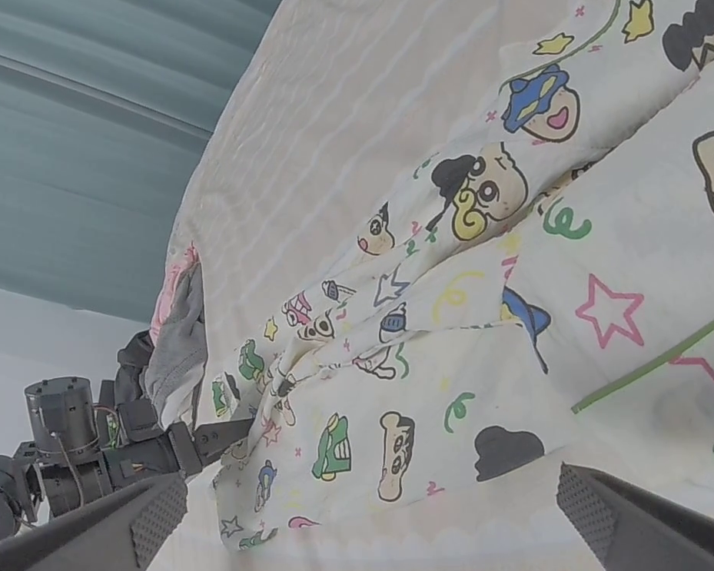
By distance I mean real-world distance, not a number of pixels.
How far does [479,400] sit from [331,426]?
128 millimetres

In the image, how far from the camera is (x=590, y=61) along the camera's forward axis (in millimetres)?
151

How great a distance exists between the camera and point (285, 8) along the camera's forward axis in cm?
93.8

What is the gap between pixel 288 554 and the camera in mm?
289

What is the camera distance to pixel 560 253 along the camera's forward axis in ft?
0.437

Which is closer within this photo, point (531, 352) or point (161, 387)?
point (531, 352)

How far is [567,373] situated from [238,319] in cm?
45.9

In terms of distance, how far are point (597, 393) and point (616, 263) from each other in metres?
0.044

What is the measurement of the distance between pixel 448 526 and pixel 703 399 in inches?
5.38

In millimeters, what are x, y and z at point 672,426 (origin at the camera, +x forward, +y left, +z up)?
(99, -97, -44)

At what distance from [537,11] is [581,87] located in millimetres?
103

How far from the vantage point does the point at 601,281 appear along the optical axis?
4.72 inches

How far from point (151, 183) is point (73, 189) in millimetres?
418

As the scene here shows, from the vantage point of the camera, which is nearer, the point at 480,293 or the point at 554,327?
the point at 554,327

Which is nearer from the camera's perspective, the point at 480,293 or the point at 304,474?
the point at 480,293

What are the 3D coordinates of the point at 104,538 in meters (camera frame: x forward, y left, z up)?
(0.058, 0.046, -0.046)

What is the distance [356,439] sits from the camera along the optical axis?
241 mm

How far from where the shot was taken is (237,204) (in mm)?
706

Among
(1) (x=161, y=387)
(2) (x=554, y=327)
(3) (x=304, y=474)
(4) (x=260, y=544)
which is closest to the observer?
(2) (x=554, y=327)

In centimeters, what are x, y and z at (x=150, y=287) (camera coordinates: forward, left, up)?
(233.5, 129.7, -1.3)

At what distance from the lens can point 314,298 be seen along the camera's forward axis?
1.078 ft

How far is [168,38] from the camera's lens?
1.287 meters

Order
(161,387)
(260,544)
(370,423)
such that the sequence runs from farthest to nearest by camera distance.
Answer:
(161,387) > (260,544) > (370,423)
